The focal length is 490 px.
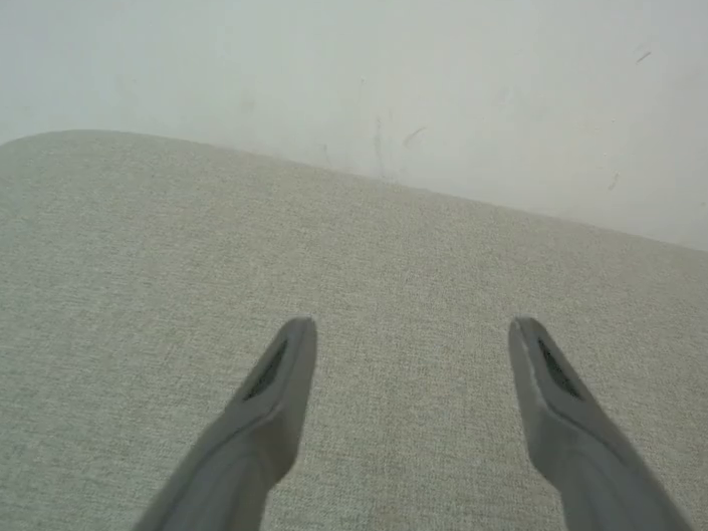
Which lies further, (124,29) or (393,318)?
(124,29)

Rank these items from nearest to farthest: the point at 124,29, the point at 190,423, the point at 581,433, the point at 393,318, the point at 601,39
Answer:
the point at 581,433
the point at 190,423
the point at 393,318
the point at 601,39
the point at 124,29

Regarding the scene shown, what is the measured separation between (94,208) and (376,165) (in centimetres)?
29.7

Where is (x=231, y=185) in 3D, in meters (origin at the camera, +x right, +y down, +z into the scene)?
(-0.089, -0.060, 0.387)

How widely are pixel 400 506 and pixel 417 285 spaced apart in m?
0.134

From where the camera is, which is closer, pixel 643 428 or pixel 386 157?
pixel 643 428

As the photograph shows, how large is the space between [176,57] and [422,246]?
0.361 m

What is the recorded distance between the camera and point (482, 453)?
0.204 m

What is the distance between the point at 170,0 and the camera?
1.636ft

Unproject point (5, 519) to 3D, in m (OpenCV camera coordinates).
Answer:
(-0.117, 0.086, 0.183)

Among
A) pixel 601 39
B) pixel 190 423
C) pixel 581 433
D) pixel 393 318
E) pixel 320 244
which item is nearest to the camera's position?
pixel 581 433

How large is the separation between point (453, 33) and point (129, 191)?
12.23 inches

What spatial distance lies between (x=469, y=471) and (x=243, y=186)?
0.272 m

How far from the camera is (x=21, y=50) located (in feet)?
1.841

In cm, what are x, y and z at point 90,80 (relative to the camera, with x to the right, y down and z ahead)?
(-27.7, -19.7, 56.7)

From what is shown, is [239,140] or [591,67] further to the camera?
[239,140]

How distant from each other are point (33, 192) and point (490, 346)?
0.308 metres

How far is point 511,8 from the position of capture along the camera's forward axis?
43.2cm

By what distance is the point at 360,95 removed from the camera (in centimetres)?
51.4

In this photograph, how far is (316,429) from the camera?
21.1 centimetres

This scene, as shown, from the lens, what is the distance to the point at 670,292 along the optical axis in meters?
0.304

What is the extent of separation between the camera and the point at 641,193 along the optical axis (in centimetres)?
50.8

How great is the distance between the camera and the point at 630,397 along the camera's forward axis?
23.0 cm
